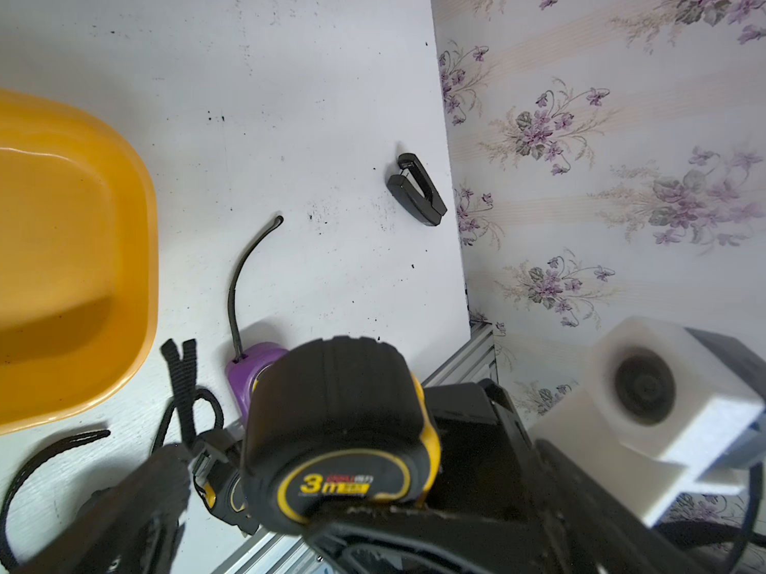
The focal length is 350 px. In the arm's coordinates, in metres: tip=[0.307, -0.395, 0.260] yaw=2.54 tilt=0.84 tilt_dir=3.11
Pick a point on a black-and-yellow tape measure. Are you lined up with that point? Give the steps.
Black-and-yellow tape measure: at (341, 428)
Where the gripper would land if lowered straight down: (146, 316)
Gap right in the picture: about -0.004 m
Gap up in the picture: about 0.009 m, ignoring height (the point only appears below the landing spot because of the viewpoint)
Picture right, in the arm's axes = (cos(yaw), sin(yaw)) = (cos(2.54), sin(2.54)) = (-0.824, 0.566)
Picture up, in the arm's axes = (-sin(yaw), cos(yaw)) = (-0.566, -0.824)
Move = gap right * picture right + gap up * picture up = -0.004 * (-0.824, 0.566) + 0.009 * (-0.566, -0.824) = (-0.002, -0.010) m
New position = tip + move = (0.307, -0.395) + (-0.002, -0.010) = (0.305, -0.405) m
Distance to move = sqrt((-0.002)^2 + (-0.010)^2) = 0.010 m
Lined up (within 0.02 m)? 0.010 < 0.02, so yes
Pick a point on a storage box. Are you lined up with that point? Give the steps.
Storage box: at (4, 237)
Where the gripper would land if lowered straight down: (146, 316)
Gap right in the picture: about -0.077 m
Gap up in the picture: about 0.059 m
Picture right, in the arm's axes = (cos(yaw), sin(yaw)) = (cos(2.54), sin(2.54)) = (-0.824, 0.566)
Picture up, in the arm's axes = (-sin(yaw), cos(yaw)) = (-0.566, -0.824)
Move = gap right * picture right + gap up * picture up = -0.077 * (-0.824, 0.566) + 0.059 * (-0.566, -0.824) = (0.030, -0.092) m
New position = tip + move = (0.307, -0.395) + (0.030, -0.092) = (0.337, -0.487) m
Distance to move = sqrt(0.030^2 + (-0.092)^2) = 0.097 m
Lined up (within 0.02 m)? 0.097 >= 0.02, so no
